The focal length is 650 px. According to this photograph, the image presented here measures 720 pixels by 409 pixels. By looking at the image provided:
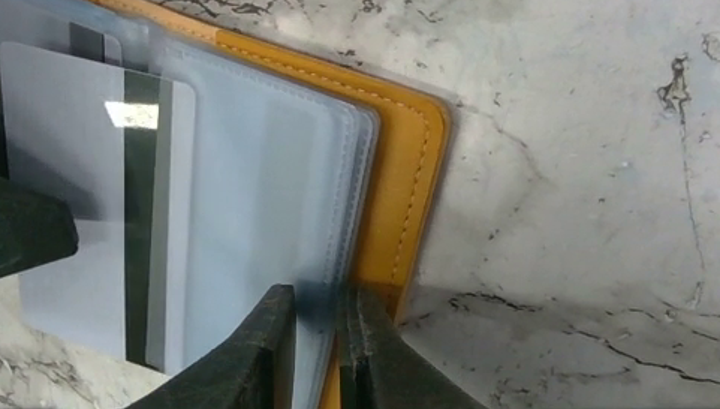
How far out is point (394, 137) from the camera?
13.5 cm

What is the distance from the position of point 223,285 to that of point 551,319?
0.259ft

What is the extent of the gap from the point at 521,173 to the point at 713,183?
0.03m

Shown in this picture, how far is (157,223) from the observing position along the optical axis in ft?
0.54

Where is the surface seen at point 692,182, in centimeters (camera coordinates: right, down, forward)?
(5.7, -0.4, 11.2)

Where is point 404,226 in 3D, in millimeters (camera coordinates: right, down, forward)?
(10, 5, 140)

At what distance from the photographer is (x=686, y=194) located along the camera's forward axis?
113 millimetres

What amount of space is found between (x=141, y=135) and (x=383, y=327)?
0.08 meters

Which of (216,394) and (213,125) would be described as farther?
(213,125)

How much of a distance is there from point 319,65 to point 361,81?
0.035ft

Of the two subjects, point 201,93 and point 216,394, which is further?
point 201,93

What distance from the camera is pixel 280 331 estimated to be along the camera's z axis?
0.11m

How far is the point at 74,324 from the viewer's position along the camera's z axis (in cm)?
19.2

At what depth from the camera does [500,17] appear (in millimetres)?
120

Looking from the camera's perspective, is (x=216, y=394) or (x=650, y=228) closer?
(x=216, y=394)

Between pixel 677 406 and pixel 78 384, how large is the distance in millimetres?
198

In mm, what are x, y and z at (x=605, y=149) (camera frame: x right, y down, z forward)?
(44, -10, 117)

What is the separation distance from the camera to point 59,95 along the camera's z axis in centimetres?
16.5

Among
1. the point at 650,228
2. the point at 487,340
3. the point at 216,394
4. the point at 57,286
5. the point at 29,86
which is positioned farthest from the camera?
the point at 57,286

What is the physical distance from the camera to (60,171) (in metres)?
0.17

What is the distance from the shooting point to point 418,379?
89 mm

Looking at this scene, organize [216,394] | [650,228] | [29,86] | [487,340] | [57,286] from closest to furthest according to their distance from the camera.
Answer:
[216,394] → [650,228] → [487,340] → [29,86] → [57,286]
